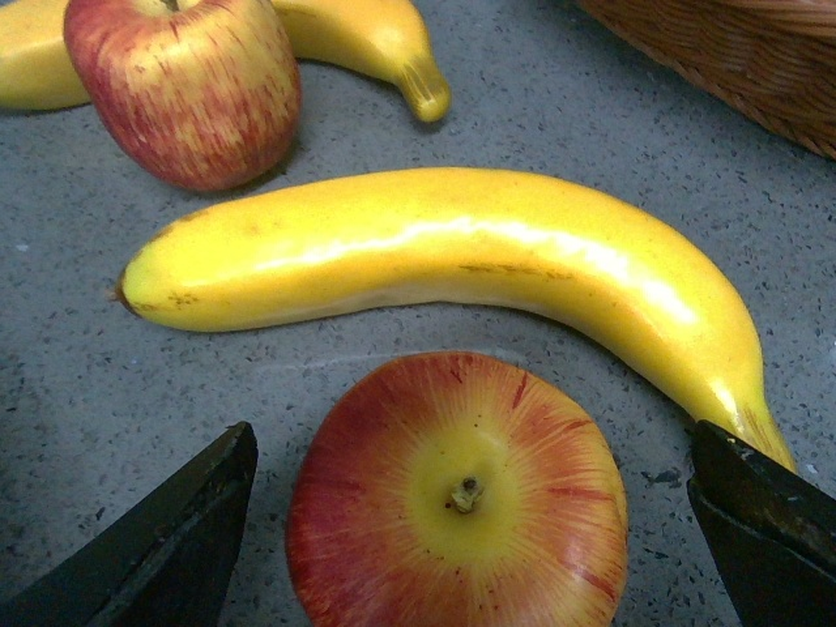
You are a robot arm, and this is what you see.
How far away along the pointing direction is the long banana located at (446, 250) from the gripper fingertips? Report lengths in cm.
Something like 5.9 centimeters.
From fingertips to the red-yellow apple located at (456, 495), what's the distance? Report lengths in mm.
14 millimeters away.
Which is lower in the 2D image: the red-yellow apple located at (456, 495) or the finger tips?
In the 2D image, the red-yellow apple located at (456, 495) appears lower than the finger tips.
